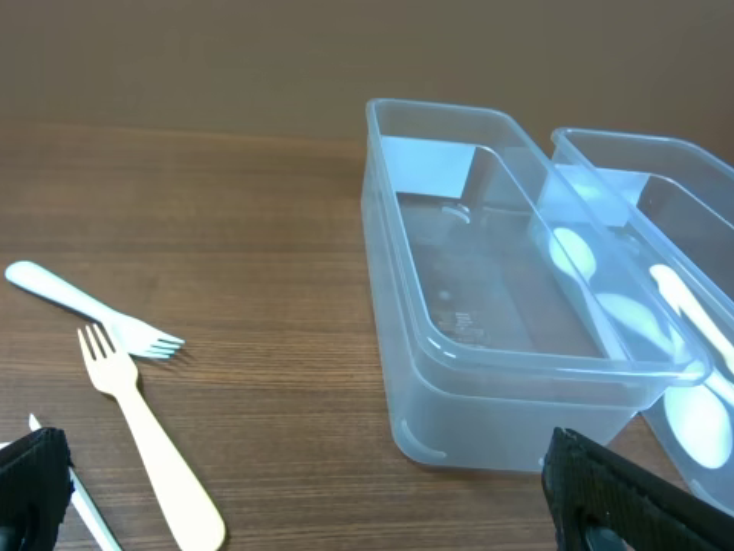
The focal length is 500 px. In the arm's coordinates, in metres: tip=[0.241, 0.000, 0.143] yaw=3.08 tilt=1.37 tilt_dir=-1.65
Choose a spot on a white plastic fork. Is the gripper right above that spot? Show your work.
White plastic fork: at (147, 343)
Spot straight below the gripper: below the image
Error right in the image ≈ -0.090 m
Error up in the image ≈ 0.171 m
Image right, in the arm's axes = (cos(yaw), sin(yaw)) = (cos(3.08), sin(3.08)) = (-0.998, 0.062)
Image up, in the arm's axes = (-sin(yaw), cos(yaw)) = (-0.062, -0.998)
Move = error right × image right + error up × image up = -0.090 × (-0.998, 0.062) + 0.171 × (-0.062, -0.998) = (0.079, -0.176) m
Goal = tip + move = (0.241, 0.000) + (0.079, -0.176) = (0.320, -0.176) m
Length of the move = √(0.079² + (-0.176)²) = 0.193 m
Lined up (within 0.02 m)? 0.193 ≥ 0.02, so no
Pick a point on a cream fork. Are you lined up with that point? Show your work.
Cream fork: at (188, 507)
Spot straight below the gripper: below the image
Error right in the image ≈ -0.043 m
Error up in the image ≈ 0.065 m
Image right, in the arm's axes = (cos(yaw), sin(yaw)) = (cos(3.08), sin(3.08)) = (-0.998, 0.062)
Image up, in the arm's axes = (-sin(yaw), cos(yaw)) = (-0.062, -0.998)
Move = error right × image right + error up × image up = -0.043 × (-0.998, 0.062) + 0.065 × (-0.062, -0.998) = (0.039, -0.068) m
Goal = tip + move = (0.241, 0.000) + (0.039, -0.068) = (0.280, -0.068) m
Length of the move = √(0.039² + (-0.068)²) = 0.078 m
Lined up (within 0.02 m)? 0.078 ≥ 0.02, so no
